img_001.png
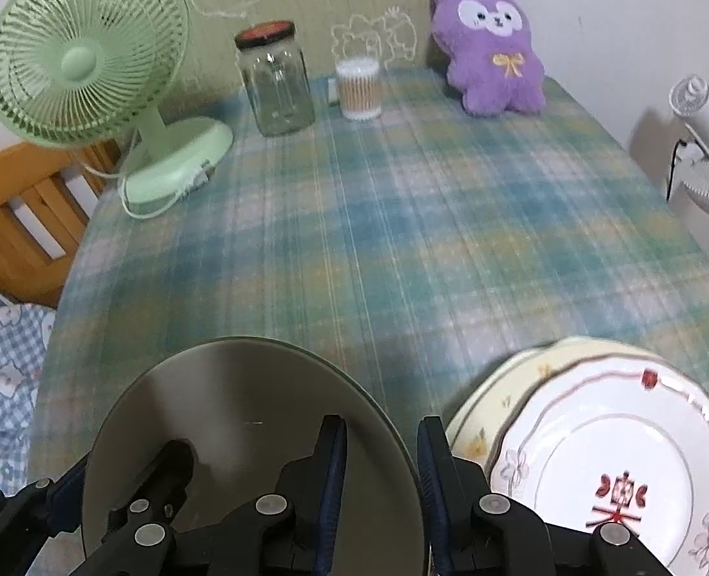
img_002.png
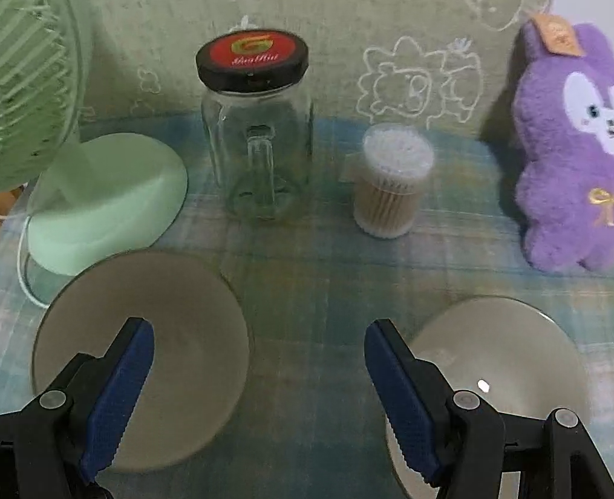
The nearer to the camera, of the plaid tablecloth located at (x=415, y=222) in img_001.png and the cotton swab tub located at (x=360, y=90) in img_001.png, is the plaid tablecloth.
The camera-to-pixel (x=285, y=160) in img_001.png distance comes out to 45cm.
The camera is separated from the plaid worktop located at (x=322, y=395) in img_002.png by 23cm.
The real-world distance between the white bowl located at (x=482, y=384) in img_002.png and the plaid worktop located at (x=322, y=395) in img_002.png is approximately 10cm.
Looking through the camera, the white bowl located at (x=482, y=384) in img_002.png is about 20cm away.
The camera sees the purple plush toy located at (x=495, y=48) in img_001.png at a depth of 41cm.
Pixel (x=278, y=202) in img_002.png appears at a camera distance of 28cm.
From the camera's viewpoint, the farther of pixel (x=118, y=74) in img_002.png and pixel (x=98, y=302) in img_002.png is pixel (x=118, y=74) in img_002.png.
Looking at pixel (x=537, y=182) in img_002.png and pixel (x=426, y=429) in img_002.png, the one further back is pixel (x=537, y=182) in img_002.png.
